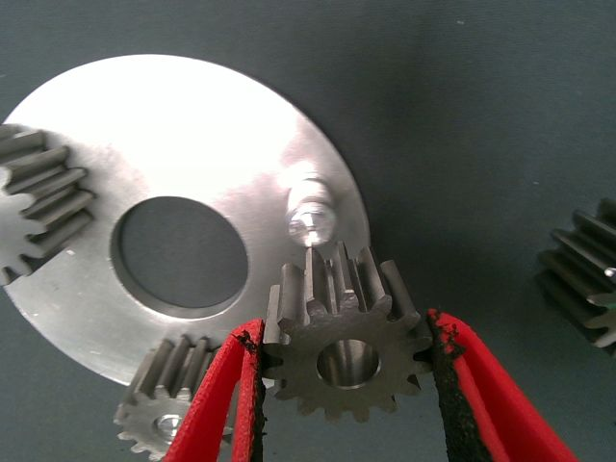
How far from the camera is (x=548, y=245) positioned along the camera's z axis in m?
0.142

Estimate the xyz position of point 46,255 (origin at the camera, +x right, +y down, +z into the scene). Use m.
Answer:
(-0.076, 0.009, 0.104)

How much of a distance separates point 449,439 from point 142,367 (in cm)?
11.3

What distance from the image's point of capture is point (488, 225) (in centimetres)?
13.7

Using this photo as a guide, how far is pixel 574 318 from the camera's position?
0.427 feet

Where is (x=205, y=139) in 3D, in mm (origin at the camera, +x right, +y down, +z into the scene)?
(-34, -27, 116)

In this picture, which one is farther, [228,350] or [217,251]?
[217,251]

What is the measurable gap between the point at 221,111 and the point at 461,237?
9.6 cm

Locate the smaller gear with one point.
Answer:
(344, 342)

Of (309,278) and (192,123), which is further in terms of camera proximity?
(192,123)

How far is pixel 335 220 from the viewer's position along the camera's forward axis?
0.364 feet

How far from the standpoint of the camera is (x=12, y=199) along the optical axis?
0.311ft

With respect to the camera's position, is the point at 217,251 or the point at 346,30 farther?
the point at 217,251

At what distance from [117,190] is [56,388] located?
0.111 m

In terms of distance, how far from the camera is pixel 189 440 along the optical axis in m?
0.061

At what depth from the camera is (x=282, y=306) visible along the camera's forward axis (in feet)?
0.272

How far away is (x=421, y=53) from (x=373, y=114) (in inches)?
0.89

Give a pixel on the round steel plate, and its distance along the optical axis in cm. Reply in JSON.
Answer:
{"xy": [193, 125], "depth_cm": 11.4}

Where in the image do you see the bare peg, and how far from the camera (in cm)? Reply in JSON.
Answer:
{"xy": [308, 218], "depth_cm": 10.7}

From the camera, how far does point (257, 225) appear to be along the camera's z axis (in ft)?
0.421
